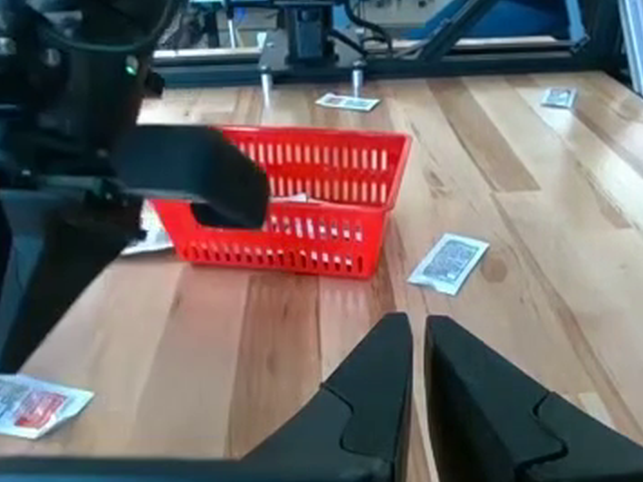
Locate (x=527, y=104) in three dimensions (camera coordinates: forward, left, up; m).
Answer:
(0.628, -0.228, 0.151)

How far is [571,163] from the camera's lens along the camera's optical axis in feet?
1.62

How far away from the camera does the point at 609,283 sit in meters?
0.35

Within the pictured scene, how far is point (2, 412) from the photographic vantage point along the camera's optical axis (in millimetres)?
292

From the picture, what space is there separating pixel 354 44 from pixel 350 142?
0.36 meters

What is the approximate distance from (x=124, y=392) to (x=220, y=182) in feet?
0.43

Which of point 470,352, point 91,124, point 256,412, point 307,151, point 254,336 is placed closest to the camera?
point 470,352

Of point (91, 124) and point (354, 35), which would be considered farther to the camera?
point (354, 35)

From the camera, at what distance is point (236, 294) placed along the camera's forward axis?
365mm

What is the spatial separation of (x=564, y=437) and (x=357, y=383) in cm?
2.6

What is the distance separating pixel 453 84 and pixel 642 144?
245 mm

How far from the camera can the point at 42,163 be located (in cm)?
24.7

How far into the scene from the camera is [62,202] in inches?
9.40

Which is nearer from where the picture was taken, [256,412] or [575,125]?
[256,412]

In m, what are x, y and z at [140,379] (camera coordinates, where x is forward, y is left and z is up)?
(0.304, 0.091, -0.070)

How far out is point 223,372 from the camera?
305mm

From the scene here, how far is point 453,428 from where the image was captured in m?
0.08

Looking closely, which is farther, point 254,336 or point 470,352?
point 254,336

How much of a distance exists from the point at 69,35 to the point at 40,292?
104mm

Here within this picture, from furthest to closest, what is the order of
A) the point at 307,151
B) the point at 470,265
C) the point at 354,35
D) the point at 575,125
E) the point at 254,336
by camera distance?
the point at 354,35 > the point at 575,125 > the point at 307,151 > the point at 470,265 > the point at 254,336

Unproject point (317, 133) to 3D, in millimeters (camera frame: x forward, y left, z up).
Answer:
(421, 2, 77)

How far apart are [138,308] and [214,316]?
4.8cm

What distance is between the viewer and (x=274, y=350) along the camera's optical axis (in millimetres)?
317
